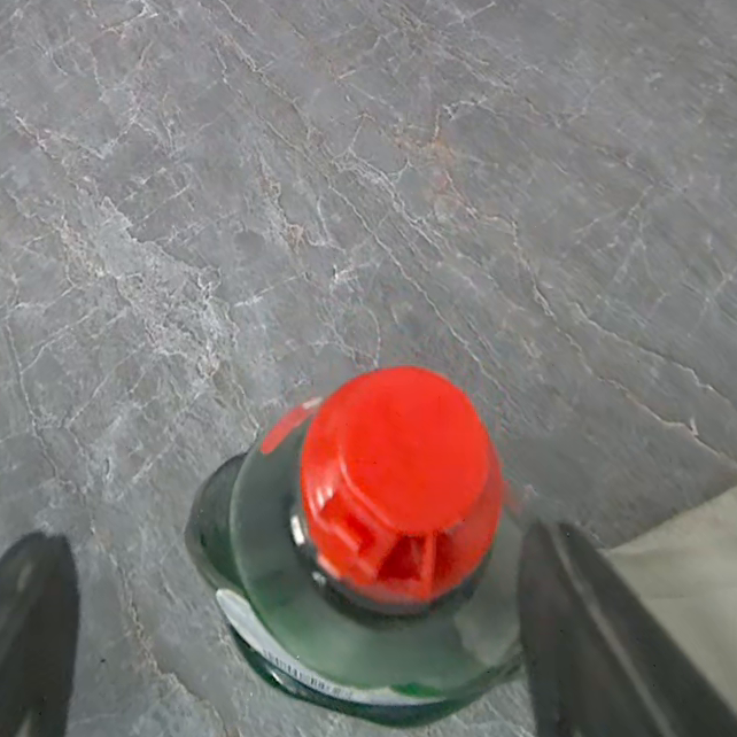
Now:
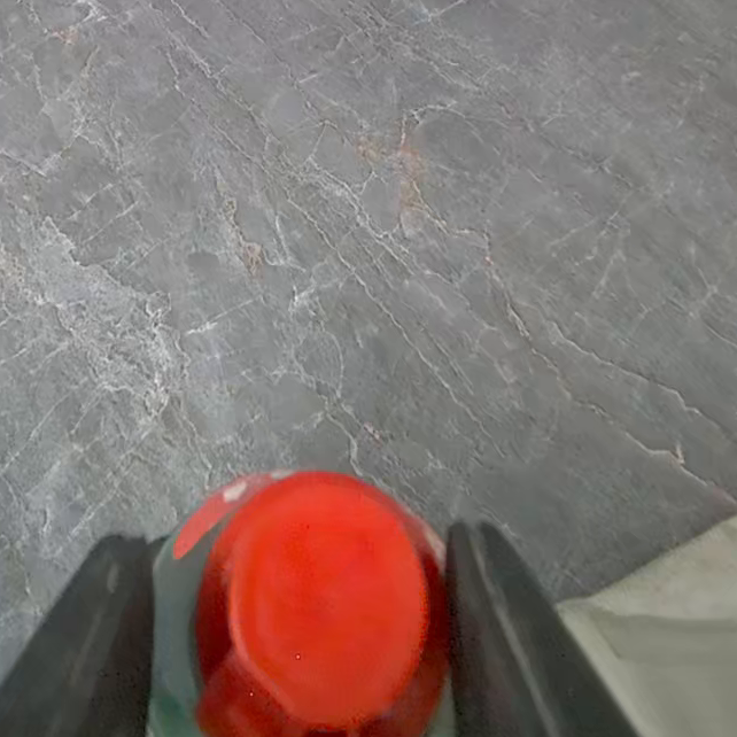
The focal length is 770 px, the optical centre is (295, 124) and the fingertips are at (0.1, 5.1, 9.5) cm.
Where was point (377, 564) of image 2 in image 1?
[450, 424]
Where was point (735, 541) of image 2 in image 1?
out of view
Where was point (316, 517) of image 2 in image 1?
[402, 391]
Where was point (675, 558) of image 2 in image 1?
[688, 519]
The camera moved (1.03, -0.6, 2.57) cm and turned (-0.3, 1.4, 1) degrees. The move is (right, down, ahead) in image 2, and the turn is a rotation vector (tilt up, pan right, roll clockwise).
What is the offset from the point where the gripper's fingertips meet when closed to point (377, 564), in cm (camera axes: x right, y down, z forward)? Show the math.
Same point in image 1: (450, 424)
Lens distortion: small
With the camera's turn undone = (450, 424) rotated by (0.3, -1.4, -1) degrees = (435, 415)
Shift in y = 415 − 564 = -149 px
Pixels from centre = 415 − 124 = 291 px
Depth = (focal length × move down − pixels from centre × move ahead) / shift = (770 × (-0.6) − 291 × 2.57) / (-149) = (-462 − 747.87) / (-149) = -1209.87 / (-149) = 8.1 cm
Right of the camera ≈ 0.9 cm
Down from the camera ≈ 4.3 cm
From the fingertips = (right, down, depth) − fingertips = (0.9, 4.3, 8.1) − (0.1, 5.1, 9.5) = (0.8, -0.8, -1.4) cm
Would the fingertips close on that exact spot? maybe
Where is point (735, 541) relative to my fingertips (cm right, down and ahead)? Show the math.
Same point in image 1: out of view, so can't triangulate
Estimated depth ≈ 25.5 cm
Right of the camera ≈ 14.6 cm
Down from the camera ≈ 12.9 cm
From the fingertips = (right, down, depth) − fingertips = (14.6, 12.9, 25.5) − (0.1, 5.1, 9.5) = (14.5, 7.8, 16.0) cm
Would the fingertips close on that exact spot? no
